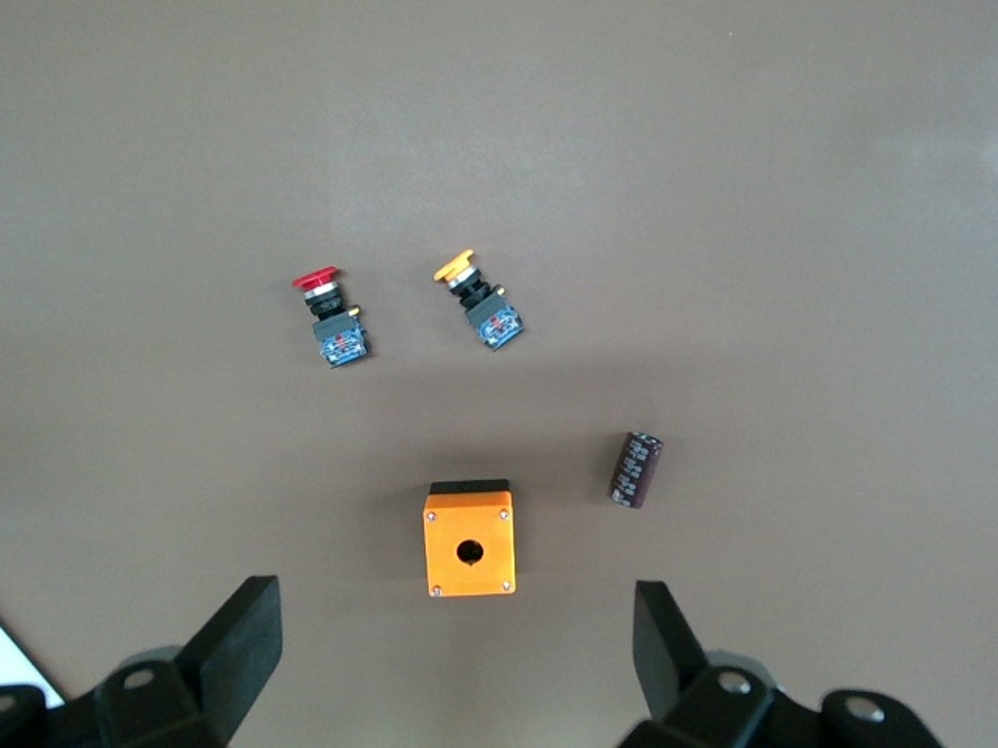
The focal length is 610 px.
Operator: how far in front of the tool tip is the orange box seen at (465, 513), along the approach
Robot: 318 mm
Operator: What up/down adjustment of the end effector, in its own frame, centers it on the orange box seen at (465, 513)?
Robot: down: 89 mm
